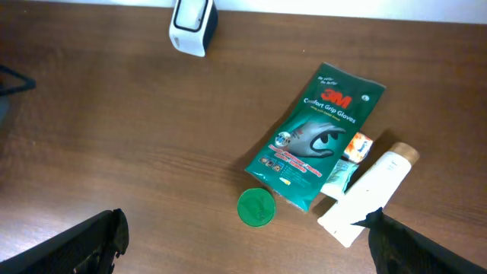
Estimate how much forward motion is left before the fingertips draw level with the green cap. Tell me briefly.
Close to 26.3 centimetres.
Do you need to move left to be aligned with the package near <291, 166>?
no
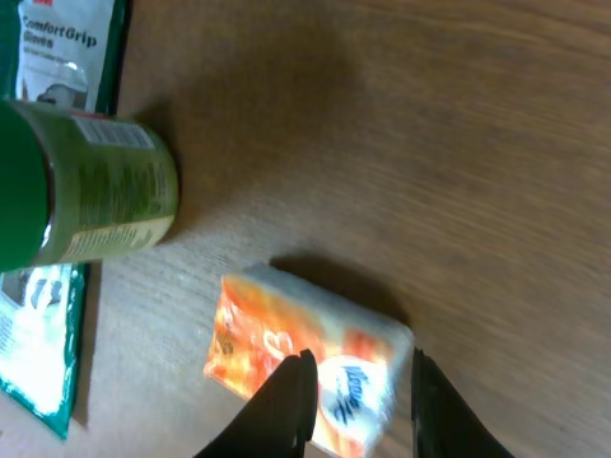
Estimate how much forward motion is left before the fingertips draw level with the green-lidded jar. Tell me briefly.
Close to 6.9 centimetres.
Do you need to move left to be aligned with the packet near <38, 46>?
yes
